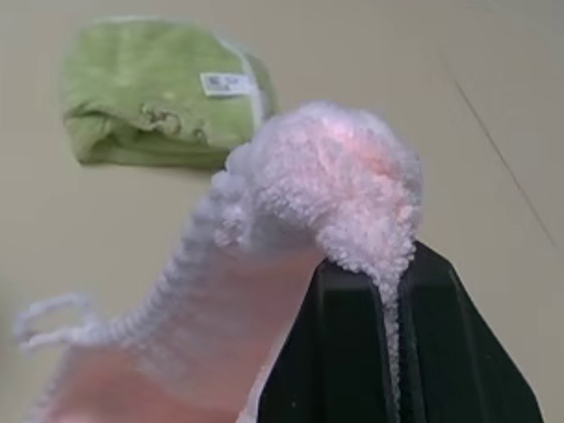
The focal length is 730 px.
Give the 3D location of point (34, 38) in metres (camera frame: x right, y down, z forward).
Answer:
(-0.197, -0.139, 0.594)

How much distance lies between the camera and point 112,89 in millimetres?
506

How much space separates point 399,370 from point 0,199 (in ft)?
1.39

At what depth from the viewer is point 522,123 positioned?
0.66m

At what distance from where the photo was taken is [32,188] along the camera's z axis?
1.594ft

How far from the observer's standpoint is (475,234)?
545 millimetres

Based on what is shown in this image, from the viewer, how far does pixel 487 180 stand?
594 mm

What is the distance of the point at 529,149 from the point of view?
0.63 meters

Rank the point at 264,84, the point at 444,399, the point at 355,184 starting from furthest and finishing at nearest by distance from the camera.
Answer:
the point at 264,84, the point at 355,184, the point at 444,399

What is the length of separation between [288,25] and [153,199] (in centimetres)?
26.8

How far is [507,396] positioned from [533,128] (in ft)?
2.01

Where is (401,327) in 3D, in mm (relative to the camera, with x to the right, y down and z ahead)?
(17, 16, 102)

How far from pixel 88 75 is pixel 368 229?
0.44m

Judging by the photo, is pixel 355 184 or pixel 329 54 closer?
pixel 355 184

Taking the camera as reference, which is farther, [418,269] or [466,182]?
[466,182]

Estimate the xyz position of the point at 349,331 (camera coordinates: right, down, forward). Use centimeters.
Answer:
(0.9, 1.6, 9.9)

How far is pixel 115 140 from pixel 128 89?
3.6 cm

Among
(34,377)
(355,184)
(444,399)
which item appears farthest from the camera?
(34,377)

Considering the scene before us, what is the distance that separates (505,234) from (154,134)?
0.887ft

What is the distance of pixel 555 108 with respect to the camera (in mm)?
692

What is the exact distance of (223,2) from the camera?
69.4 cm

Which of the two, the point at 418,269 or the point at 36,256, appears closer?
the point at 418,269

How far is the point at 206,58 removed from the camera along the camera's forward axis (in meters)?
0.55
